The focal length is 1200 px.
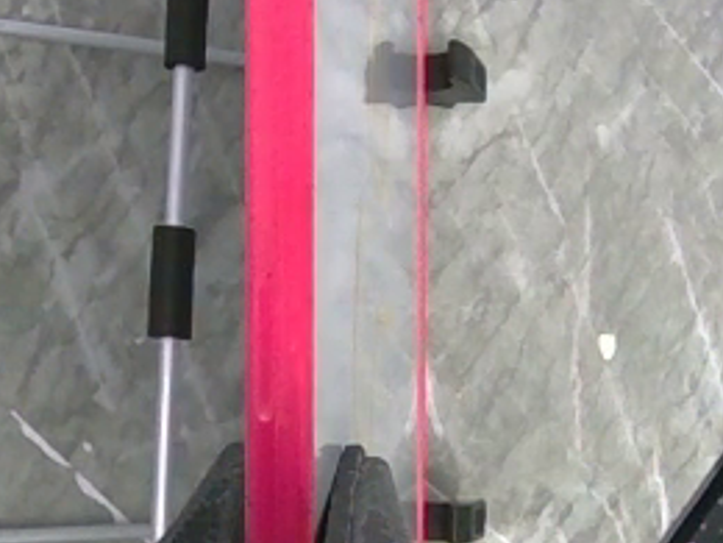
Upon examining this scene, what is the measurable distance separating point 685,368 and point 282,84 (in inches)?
15.78

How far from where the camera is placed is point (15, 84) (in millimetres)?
362

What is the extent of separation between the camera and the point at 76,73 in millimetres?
371

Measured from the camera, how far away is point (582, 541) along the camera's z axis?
0.450 meters

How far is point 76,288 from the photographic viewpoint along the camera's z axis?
14.44 inches

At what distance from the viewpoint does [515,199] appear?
444 millimetres

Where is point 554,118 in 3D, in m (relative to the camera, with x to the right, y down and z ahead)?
(0.073, -0.057, 0.456)

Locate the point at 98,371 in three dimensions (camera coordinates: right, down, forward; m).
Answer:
(-0.081, 0.031, 0.368)

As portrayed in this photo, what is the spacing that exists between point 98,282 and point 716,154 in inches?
10.30

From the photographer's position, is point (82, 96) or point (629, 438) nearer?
point (82, 96)

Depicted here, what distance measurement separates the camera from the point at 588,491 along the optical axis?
1.483ft

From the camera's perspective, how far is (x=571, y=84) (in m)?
0.460

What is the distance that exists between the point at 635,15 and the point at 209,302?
8.32 inches

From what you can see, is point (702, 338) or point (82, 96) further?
point (702, 338)

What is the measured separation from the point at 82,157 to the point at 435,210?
125 millimetres

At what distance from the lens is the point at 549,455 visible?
1.459 feet

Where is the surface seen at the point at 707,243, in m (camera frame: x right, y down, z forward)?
(0.140, -0.011, 0.487)

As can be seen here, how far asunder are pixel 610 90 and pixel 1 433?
0.858ft

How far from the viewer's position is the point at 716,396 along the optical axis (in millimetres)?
484

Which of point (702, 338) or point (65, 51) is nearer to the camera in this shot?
point (65, 51)

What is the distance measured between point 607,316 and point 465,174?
8.2cm
